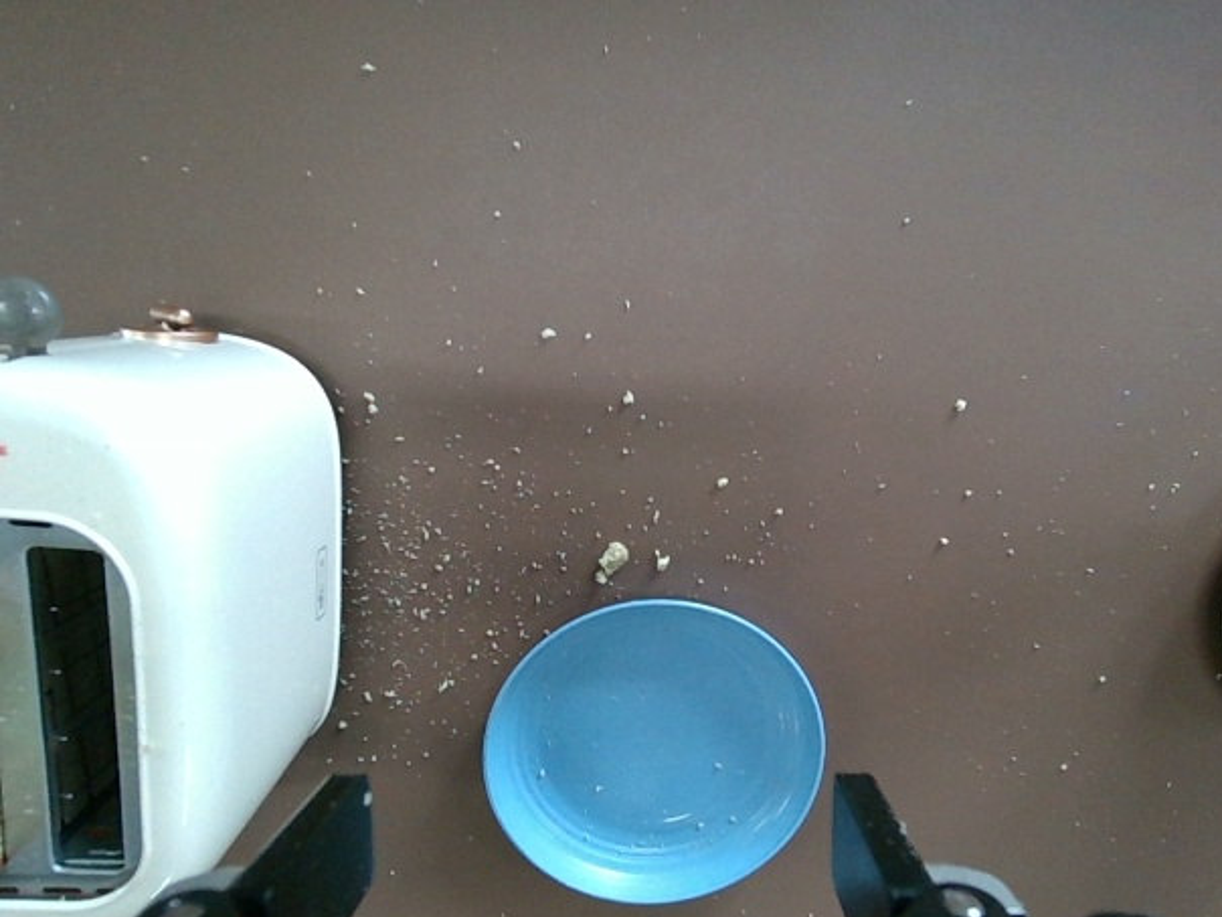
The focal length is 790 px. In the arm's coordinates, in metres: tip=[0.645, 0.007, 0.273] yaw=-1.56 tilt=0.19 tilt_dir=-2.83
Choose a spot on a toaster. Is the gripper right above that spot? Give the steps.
Toaster: pixel (162, 608)
Where the gripper would land: (605, 474)
Gap right in the picture ~ -0.153 m
Gap up in the picture ~ -0.001 m
Picture right, in the arm's axes = (cos(yaw), sin(yaw)) = (cos(-1.56), sin(-1.56)) = (0.011, -1.000)
Picture up, in the arm's axes = (-sin(yaw), cos(yaw)) = (1.000, 0.011)
Move = gap right * picture right + gap up * picture up = -0.153 * (0.011, -1.000) + (-0.001) * (1.000, 0.011) = (-0.003, 0.153) m
New position = tip + move = (0.645, 0.007) + (-0.003, 0.153) = (0.642, 0.160) m
Length of the move = sqrt((-0.003)**2 + 0.153**2) = 0.153 m
Lined up (within 0.02 m)? 0.153 >= 0.02, so no
